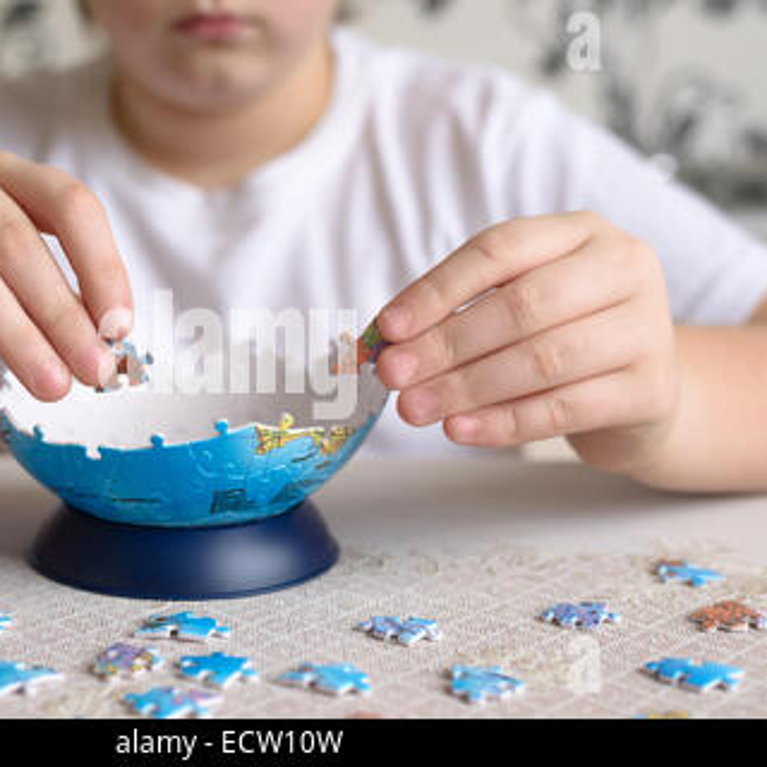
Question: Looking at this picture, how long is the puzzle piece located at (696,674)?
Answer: It comes to about 3.0 cm.

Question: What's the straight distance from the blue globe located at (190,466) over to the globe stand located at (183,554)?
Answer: Best guess: 4.1 cm.

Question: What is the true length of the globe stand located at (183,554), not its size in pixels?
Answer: It comes to about 11.1 cm.

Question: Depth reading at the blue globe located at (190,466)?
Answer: Maybe 60.2 cm.

